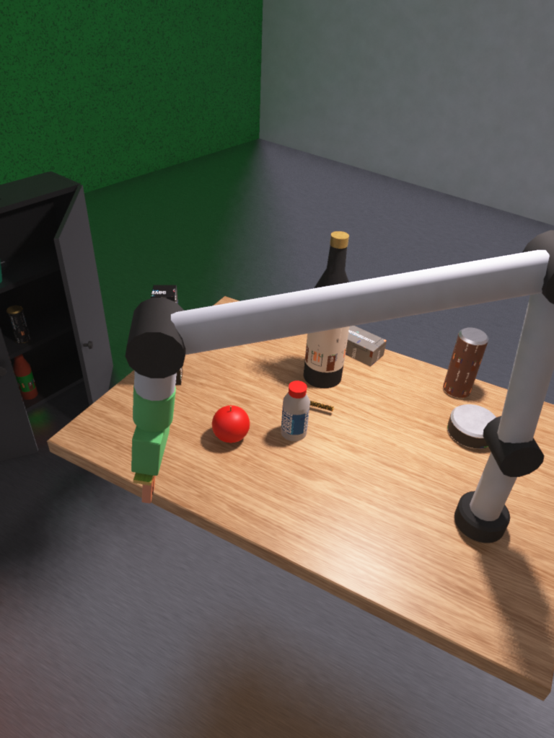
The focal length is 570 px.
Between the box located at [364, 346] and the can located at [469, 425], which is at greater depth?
Out of the box located at [364, 346] and the can located at [469, 425], the one further from the camera is the box.

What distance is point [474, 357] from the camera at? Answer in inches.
Point [474, 357] is at a depth of 40.2 inches.

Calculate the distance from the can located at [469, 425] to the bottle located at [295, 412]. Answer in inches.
Measured in 3D, the distance from the can located at [469, 425] to the bottle located at [295, 412] is 12.1 inches.

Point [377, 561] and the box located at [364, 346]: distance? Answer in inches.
Taking depth into account, point [377, 561] and the box located at [364, 346] are 18.4 inches apart.

